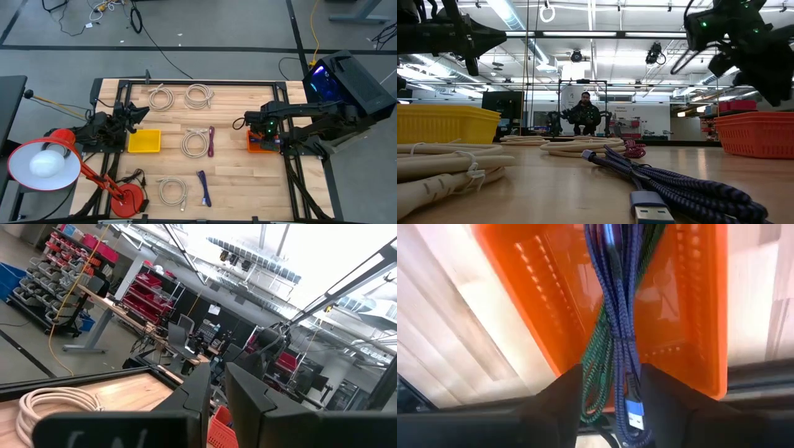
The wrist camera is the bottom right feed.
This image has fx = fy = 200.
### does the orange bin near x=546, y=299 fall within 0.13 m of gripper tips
Yes.

